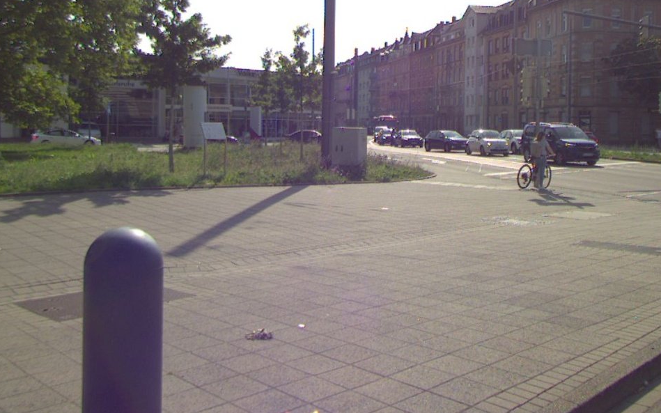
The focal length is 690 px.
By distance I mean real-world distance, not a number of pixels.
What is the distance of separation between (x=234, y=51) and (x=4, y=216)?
8.54m

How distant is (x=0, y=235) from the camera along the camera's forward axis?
879 centimetres

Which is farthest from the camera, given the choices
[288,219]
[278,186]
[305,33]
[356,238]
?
[305,33]

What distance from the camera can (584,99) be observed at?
238ft

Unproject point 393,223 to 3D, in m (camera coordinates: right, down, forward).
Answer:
(0.99, 0.25, 11.00)

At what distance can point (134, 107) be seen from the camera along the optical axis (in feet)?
235

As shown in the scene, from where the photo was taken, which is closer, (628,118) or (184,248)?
(184,248)

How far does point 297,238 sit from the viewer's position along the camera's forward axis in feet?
30.7

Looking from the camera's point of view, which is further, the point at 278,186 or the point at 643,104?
the point at 643,104

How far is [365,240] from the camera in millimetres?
9523

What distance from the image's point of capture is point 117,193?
13.1 m

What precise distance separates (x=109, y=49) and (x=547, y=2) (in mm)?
59235

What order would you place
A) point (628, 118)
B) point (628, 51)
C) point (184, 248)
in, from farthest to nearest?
point (628, 118)
point (628, 51)
point (184, 248)

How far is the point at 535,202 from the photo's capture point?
14.9 meters

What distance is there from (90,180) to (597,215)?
32.0 feet

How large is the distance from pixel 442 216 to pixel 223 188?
514 cm

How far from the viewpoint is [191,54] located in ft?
57.9

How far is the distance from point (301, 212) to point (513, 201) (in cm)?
547

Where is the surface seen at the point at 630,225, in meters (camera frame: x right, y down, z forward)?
(4.81, 0.29, 11.17)

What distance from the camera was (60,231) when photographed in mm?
9119

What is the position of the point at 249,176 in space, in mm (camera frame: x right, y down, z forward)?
(-1918, -685, 16311)

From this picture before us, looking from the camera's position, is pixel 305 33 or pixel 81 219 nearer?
pixel 81 219

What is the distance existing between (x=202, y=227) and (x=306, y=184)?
281 inches
